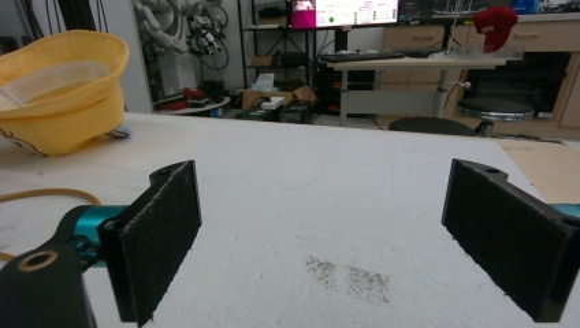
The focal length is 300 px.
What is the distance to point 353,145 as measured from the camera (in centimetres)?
37.9

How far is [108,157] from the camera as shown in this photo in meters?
0.364

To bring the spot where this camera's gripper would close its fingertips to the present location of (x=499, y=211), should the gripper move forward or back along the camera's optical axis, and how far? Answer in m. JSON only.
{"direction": "back", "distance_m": 0.034}

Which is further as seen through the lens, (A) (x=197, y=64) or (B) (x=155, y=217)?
(A) (x=197, y=64)

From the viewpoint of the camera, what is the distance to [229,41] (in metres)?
3.286

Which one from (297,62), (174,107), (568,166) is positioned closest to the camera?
(568,166)

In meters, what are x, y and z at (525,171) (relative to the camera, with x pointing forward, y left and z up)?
(0.306, -0.246, -0.008)

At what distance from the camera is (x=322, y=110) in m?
2.893

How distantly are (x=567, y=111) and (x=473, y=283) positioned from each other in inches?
109.53

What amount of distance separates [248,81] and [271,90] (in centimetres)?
81.1

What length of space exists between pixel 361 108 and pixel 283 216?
1785 mm

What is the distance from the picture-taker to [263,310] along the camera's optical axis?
0.514ft

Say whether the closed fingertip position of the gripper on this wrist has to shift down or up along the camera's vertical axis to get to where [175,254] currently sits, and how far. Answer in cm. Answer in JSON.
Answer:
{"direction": "down", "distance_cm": 1.8}

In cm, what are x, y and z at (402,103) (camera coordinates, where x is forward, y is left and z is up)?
(186.1, -71.0, 37.9)

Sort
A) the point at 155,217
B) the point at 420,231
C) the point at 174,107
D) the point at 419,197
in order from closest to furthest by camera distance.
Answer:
the point at 155,217 → the point at 420,231 → the point at 419,197 → the point at 174,107

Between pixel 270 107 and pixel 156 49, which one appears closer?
pixel 270 107

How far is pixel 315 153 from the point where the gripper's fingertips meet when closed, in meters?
0.246

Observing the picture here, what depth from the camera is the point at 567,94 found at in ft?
6.916

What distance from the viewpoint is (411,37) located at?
228.7 centimetres

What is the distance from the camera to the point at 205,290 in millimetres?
171

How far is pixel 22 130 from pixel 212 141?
21.0cm

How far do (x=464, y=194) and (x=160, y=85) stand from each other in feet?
9.827

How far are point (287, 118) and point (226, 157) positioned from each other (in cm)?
149.8

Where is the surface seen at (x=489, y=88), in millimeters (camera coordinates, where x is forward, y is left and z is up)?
(2248, -1519, 575)

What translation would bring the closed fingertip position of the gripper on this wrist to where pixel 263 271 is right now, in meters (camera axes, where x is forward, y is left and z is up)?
(0.071, 0.025, -0.060)

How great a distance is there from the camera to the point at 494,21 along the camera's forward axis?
1283 mm

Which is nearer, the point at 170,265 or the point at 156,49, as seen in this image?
the point at 170,265
